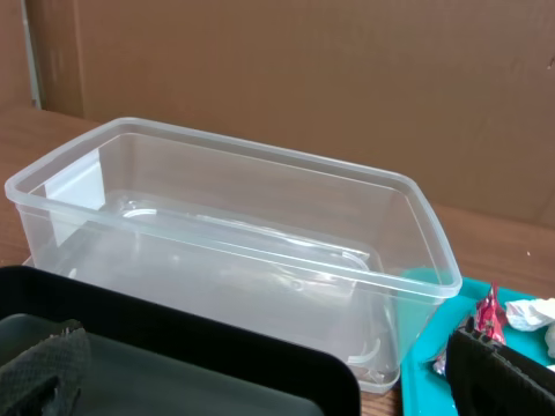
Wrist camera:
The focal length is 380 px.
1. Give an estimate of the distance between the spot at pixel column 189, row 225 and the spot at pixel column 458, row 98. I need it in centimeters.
approximately 40.8 centimeters
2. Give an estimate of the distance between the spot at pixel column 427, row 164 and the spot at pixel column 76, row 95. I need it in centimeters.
approximately 61.6 centimeters
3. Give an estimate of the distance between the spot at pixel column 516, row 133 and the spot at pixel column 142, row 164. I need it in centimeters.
approximately 50.8 centimeters
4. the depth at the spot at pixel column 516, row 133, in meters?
approximately 0.538 meters
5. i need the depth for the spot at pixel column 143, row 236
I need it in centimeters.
approximately 23.4 centimeters
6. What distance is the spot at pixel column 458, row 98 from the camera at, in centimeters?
approximately 52.9 centimeters
